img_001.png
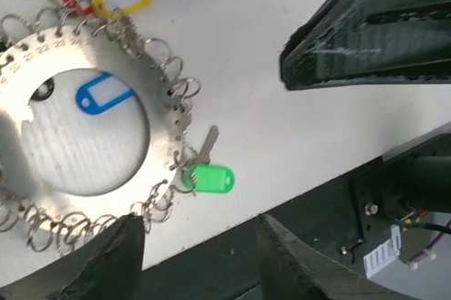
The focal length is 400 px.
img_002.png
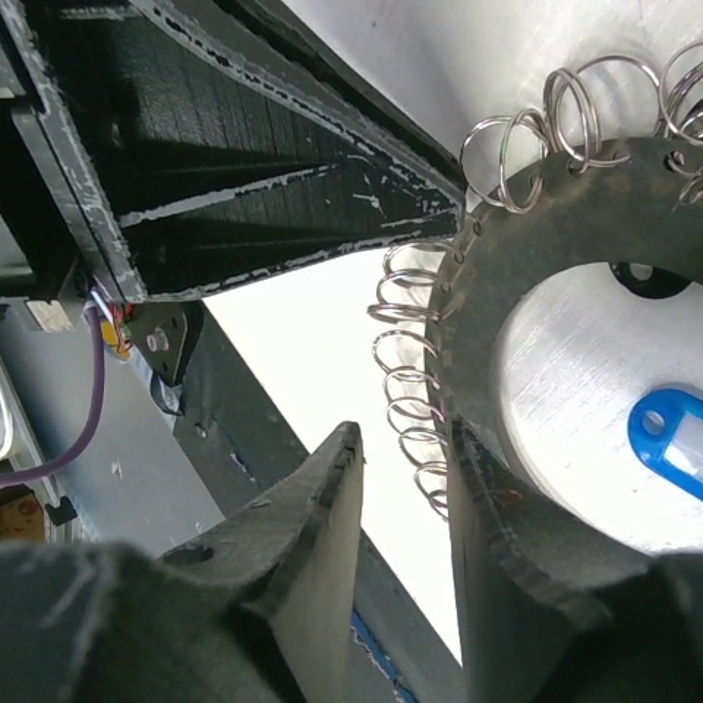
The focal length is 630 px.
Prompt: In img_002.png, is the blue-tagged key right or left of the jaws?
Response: right

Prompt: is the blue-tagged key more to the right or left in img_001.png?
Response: left

